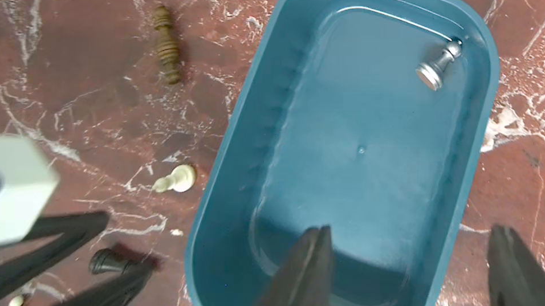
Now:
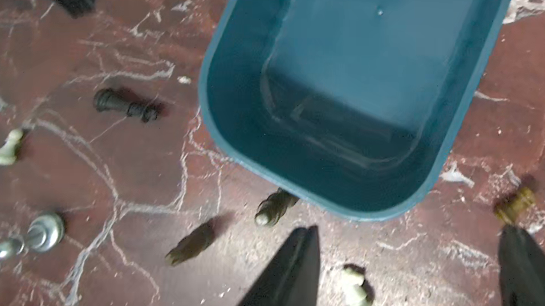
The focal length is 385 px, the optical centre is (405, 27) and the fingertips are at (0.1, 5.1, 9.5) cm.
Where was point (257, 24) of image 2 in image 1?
[243, 176]
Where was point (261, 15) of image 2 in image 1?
[247, 167]
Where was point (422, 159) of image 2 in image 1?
[413, 302]
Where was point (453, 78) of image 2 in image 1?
[436, 215]
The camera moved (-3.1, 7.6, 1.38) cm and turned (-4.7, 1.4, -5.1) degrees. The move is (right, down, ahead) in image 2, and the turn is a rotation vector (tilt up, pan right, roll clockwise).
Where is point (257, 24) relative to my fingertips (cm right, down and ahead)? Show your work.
Match in image 1: (243, 176)
Lens distortion: small, but non-square pixels can throw off triangulation
Depth ≈ 28.7 cm
Right of the camera = (x - centre x) × depth / focal length = (257 - 405) × 28.7 / 385 = -11.0 cm
Down from the camera = (y - centre y) × depth / focal length = (24 - 27) × 28.7 / 385 = -0.2 cm
Offset = (right, down, depth) - fingertips = (-11.0, -0.2, 28.7) - (0.1, 5.1, 9.5) = (-11.1, -5.3, 19.2) cm
Between the fingers? no
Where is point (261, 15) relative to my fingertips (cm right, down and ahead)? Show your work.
Match in image 1: (247, 167)
Lens distortion: small, but non-square pixels can throw off triangulation
Depth ≈ 28.8 cm
Right of the camera = (x - centre x) × depth / focal length = (261 - 405) × 28.8 / 385 = -10.8 cm
Down from the camera = (y - centre y) × depth / focal length = (15 - 27) × 28.8 / 385 = -0.9 cm
Offset = (right, down, depth) - fingertips = (-10.8, -0.9, 28.8) - (0.1, 5.1, 9.5) = (-10.9, -6.0, 19.3) cm
Between the fingers? no
